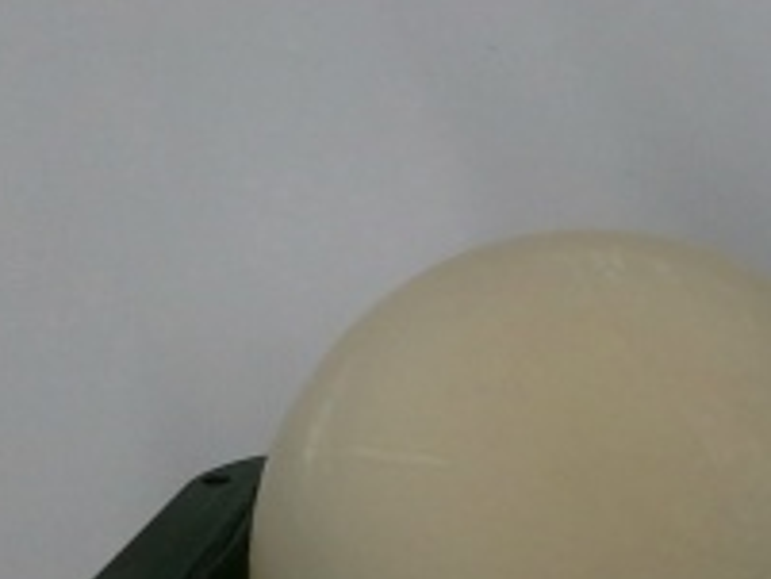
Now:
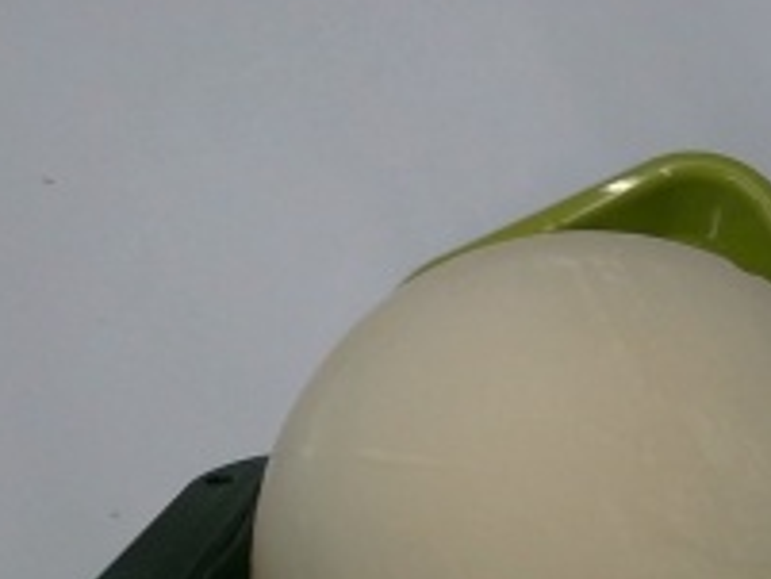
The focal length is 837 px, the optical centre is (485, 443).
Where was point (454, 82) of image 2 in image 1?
out of view
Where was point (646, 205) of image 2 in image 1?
out of view
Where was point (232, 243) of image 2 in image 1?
out of view
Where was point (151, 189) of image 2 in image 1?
out of view
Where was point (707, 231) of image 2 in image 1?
out of view
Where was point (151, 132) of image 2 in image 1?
out of view
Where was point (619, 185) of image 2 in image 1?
out of view
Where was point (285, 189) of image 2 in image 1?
out of view
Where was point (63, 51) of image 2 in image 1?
out of view
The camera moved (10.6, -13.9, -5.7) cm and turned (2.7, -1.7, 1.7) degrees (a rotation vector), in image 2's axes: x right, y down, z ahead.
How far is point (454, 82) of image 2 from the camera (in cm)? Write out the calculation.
In image 1: out of view, so can't triangulate
Depth ≈ 23.0 cm
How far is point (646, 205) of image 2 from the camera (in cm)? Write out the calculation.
In image 1: out of view, so can't triangulate
Depth ≈ 18.4 cm
